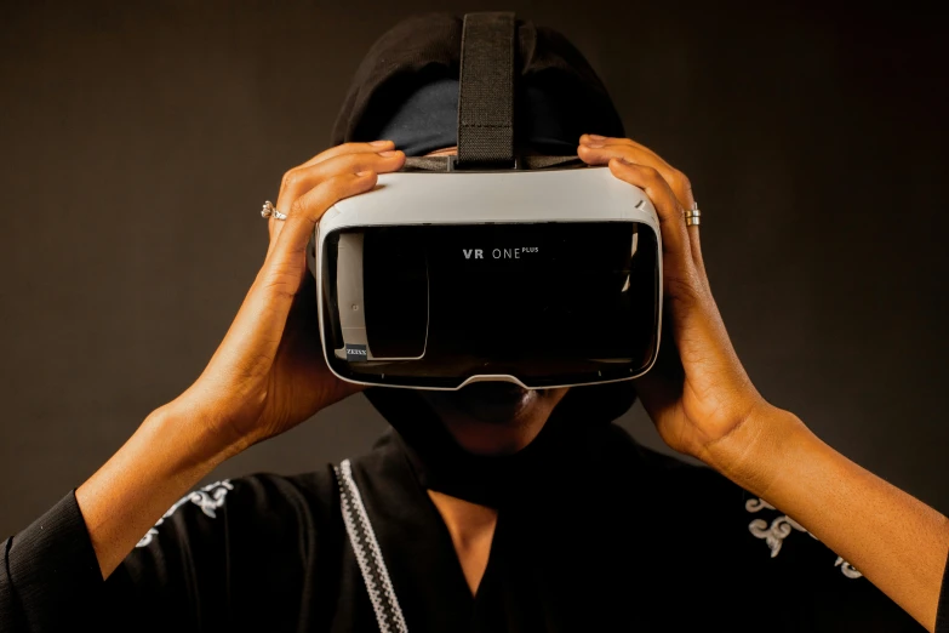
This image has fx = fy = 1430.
Does the vr headset at (490, 256) stretch wider than 10 centimetres?

Yes

Does the black head covering at (542, 126) stretch wider than 10 centimetres?

Yes

How much length does the black head covering at (542, 126) have, in cm?

30.6 centimetres

camera to the vr headset at (490, 256) distance pls
I need it in cm.

77.6 centimetres

